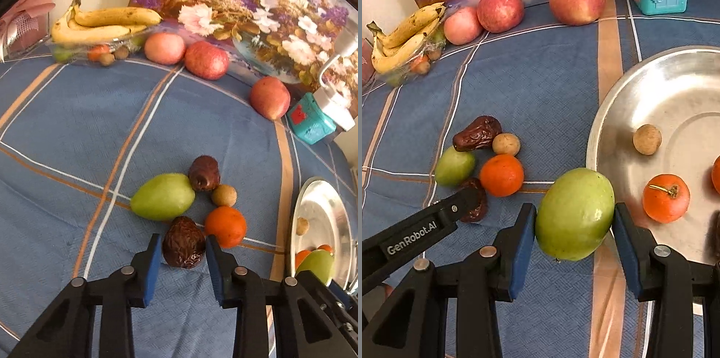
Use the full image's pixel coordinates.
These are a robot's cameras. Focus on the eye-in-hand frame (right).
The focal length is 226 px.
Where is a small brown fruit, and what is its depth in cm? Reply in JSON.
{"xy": [646, 139], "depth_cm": 17.4}
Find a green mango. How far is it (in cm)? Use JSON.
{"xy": [575, 213], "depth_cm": 10.0}
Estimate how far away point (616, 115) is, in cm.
18.4
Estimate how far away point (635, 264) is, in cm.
7.1
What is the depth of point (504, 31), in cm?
31.2
